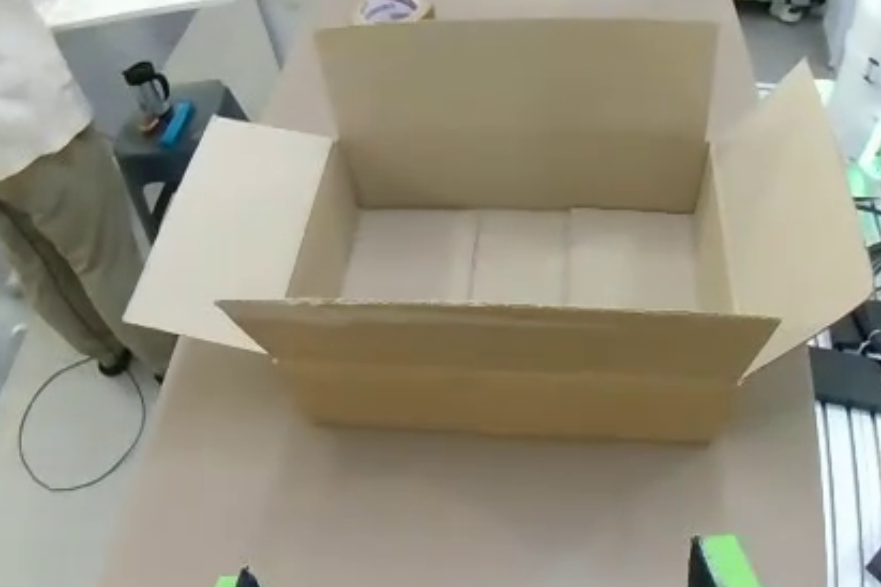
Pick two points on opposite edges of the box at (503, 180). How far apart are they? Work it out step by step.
Real size ≈ 33.7 cm
Opposite edges: (494, 432), (510, 19)
Apparent size = sqrt((510 - 494)^2 + (432 - 19)^2) = 413 px
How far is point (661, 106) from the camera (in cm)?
63.4
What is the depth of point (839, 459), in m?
0.719
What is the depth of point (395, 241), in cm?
76.7
